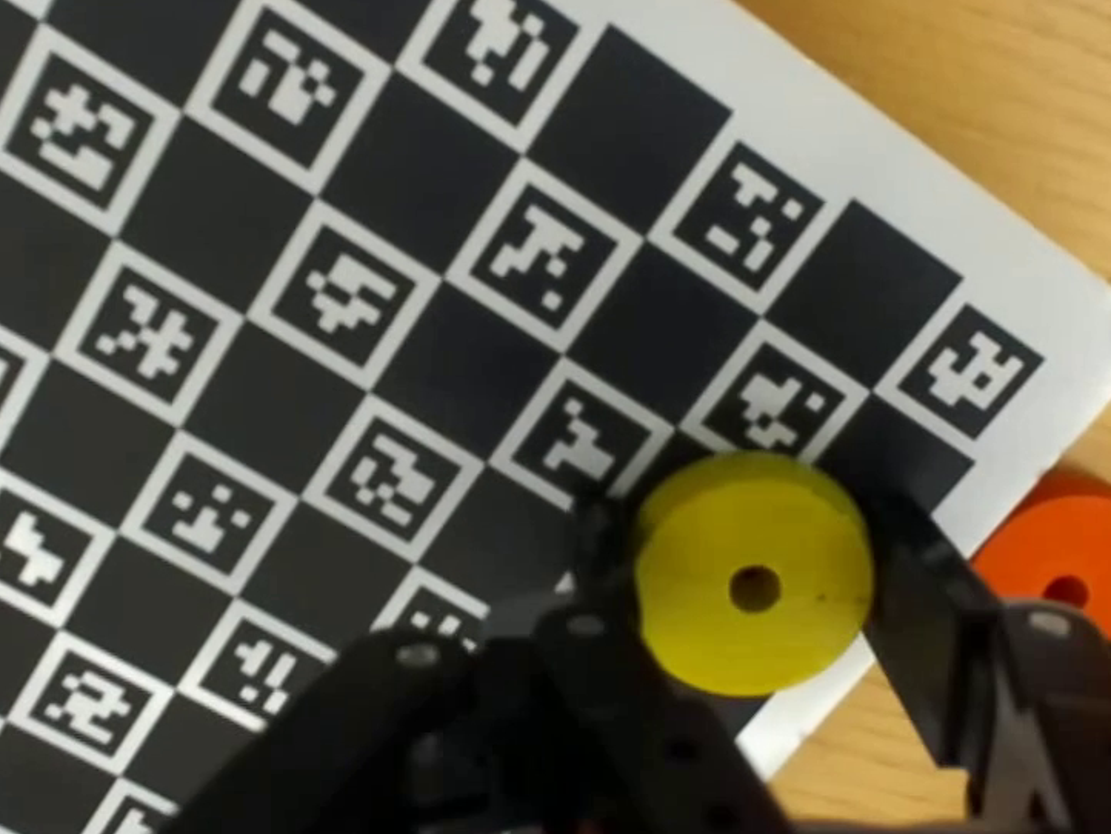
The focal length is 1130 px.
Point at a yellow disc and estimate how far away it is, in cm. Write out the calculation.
Location: (730, 550)
Endpoints: (724, 453), (779, 691)
Apparent size = √((779 - 724)² + (691 - 453)²) = 244 px
Actual size ≈ 3.7 cm
Distance = focal length × actual size / apparent size = 1130 × 3.7 / 244 = 17.1 cm
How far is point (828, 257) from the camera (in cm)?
15.5
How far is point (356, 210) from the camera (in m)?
0.152
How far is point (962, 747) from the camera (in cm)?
13.5
